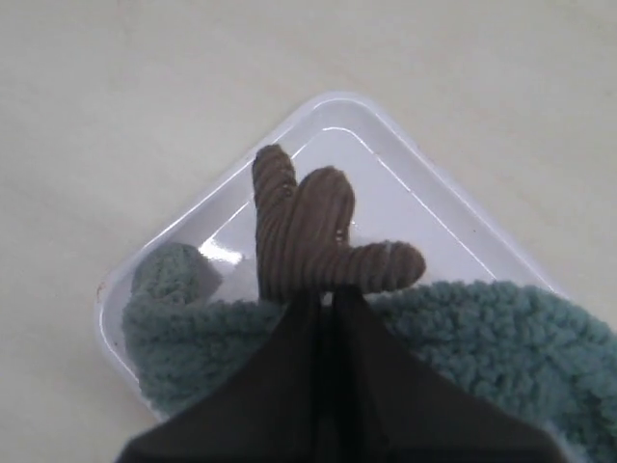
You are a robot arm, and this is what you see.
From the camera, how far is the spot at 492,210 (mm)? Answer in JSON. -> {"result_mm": 273}
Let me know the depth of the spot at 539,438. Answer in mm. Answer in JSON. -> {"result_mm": 54}
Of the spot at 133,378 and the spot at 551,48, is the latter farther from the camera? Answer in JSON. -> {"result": true}
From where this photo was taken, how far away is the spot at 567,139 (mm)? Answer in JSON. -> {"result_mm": 283}
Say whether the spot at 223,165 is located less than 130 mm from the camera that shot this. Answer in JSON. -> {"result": false}
